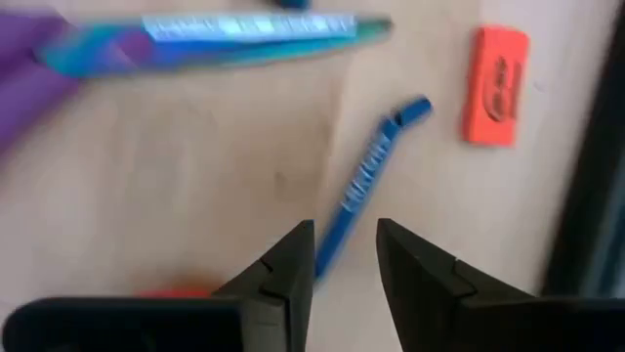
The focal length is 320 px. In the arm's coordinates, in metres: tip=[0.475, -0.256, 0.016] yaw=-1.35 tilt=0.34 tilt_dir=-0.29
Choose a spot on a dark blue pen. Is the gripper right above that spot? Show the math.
Dark blue pen: at (366, 176)
Where the gripper would land: (333, 222)
Offset right in the image ≈ 0.013 m
Offset up in the image ≈ 0.018 m
Image right, in the arm's axes = (cos(yaw), sin(yaw)) = (cos(-1.35), sin(-1.35)) = (0.219, -0.976)
Image up, in the arm's axes = (-sin(yaw), cos(yaw)) = (0.976, 0.219)
Move = offset right × image right + offset up × image up = 0.013 × (0.219, -0.976) + 0.018 × (0.976, 0.219) = (0.020, -0.009) m
Target = tip + move = (0.475, -0.256) + (0.020, -0.009) = (0.495, -0.265) m
Length of the move = √(0.020² + (-0.009)²) = 0.022 m
Lined up (within 0.02 m)? 0.022 ≥ 0.02, so no
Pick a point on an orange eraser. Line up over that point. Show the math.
Orange eraser: at (496, 87)
Where the gripper would land: (333, 222)
Offset right in the image ≈ 0.065 m
Offset up in the image ≈ 0.054 m
Image right, in the arm's axes = (cos(yaw), sin(yaw)) = (cos(-1.35), sin(-1.35)) = (0.219, -0.976)
Image up, in the arm's axes = (-sin(yaw), cos(yaw)) = (0.976, 0.219)
Move = offset right × image right + offset up × image up = 0.065 × (0.219, -0.976) + 0.054 × (0.976, 0.219) = (0.067, -0.052) m
Target = tip + move = (0.475, -0.256) + (0.067, -0.052) = (0.542, -0.308) m
Length of the move = √(0.067² + (-0.052)²) = 0.085 m
Lined up already (within 0.02 m)? 0.085 ≥ 0.02, so no
